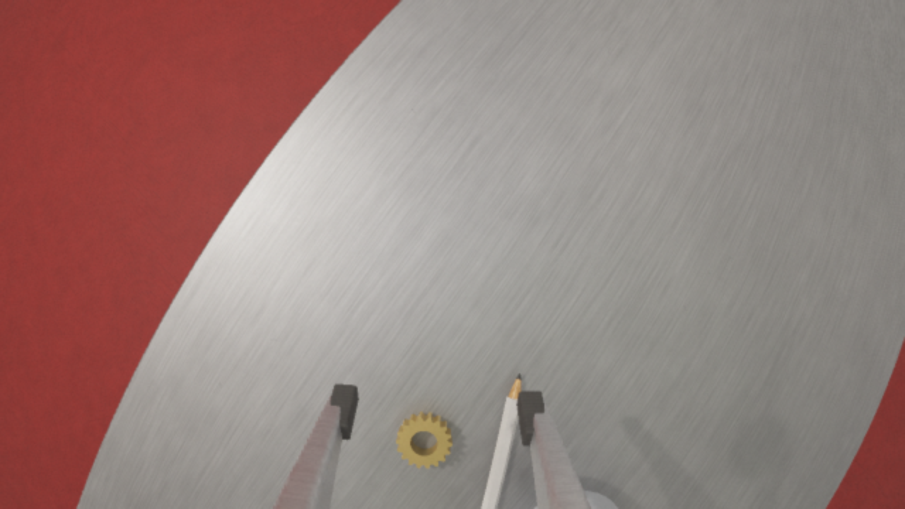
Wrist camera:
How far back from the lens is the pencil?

It's roughly 23.4 centimeters from the lens.

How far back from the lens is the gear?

It's roughly 23.4 centimeters from the lens.

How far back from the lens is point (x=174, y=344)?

It's roughly 24.6 centimeters from the lens.

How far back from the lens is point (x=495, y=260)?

It's roughly 25.3 centimeters from the lens.

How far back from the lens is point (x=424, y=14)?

It's roughly 26.8 centimeters from the lens.

